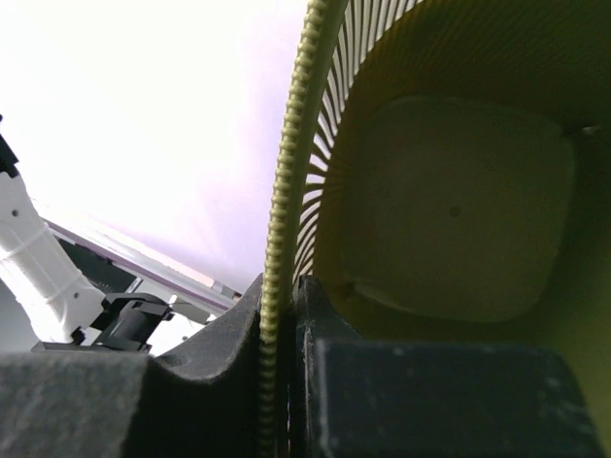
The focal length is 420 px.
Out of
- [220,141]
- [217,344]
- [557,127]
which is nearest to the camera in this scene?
[217,344]

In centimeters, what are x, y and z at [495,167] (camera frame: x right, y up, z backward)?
(11.7, 3.8, -25.8)

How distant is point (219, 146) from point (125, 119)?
158 mm

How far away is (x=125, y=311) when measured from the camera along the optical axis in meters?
0.460

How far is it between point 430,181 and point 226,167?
0.455 metres

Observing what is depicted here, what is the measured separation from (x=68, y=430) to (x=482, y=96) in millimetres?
270

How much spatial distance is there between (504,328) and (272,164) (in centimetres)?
45.2

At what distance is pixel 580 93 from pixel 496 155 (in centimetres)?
5.4

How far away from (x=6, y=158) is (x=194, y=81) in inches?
11.62

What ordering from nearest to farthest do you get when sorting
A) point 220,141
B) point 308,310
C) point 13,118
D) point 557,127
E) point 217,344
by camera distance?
point 217,344 → point 308,310 → point 557,127 → point 220,141 → point 13,118

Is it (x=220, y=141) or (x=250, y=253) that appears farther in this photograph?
(x=250, y=253)

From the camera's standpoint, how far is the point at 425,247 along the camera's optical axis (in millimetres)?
266

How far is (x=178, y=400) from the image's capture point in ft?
0.146

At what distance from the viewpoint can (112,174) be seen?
0.725m

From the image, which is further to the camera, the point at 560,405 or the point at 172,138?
the point at 172,138

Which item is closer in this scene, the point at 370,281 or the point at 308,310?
the point at 308,310

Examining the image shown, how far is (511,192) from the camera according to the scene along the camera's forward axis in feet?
0.849

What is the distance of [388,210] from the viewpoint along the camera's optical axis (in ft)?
0.877

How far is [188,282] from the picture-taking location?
774 mm

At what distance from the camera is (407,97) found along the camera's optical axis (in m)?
0.261

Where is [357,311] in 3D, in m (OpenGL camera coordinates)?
(0.031, -0.049, -0.250)

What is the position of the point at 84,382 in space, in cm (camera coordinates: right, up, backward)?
(-1.7, -1.2, -3.2)

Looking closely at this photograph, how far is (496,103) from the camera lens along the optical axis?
25.1 cm
